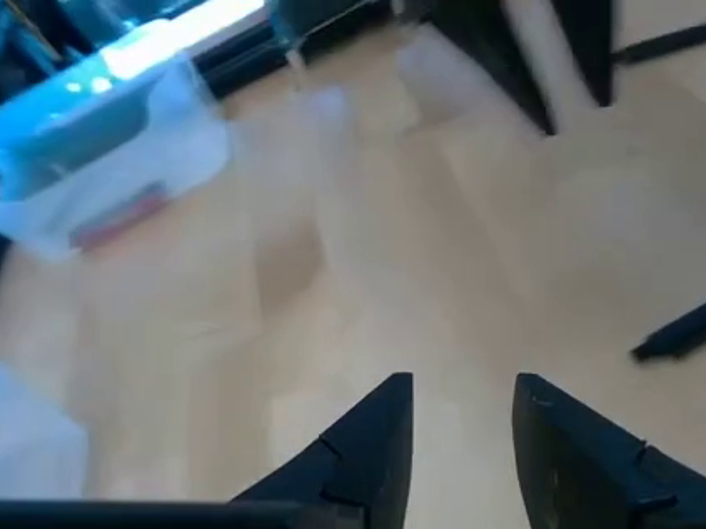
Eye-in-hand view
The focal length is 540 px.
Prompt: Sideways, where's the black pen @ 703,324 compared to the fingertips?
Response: 112 millimeters to the right

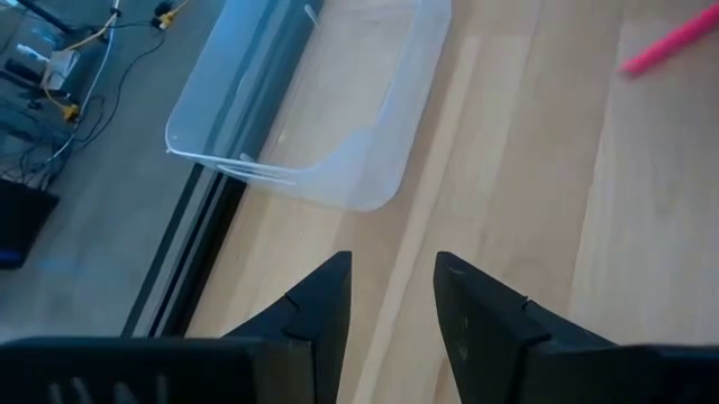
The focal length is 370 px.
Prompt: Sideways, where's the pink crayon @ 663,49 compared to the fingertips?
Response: 158 millimeters to the right

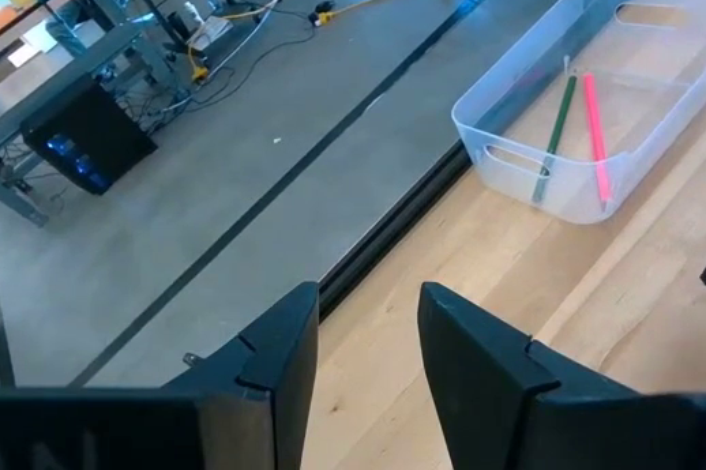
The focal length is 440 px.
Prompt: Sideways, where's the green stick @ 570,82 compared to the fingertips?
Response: 235 millimeters to the right

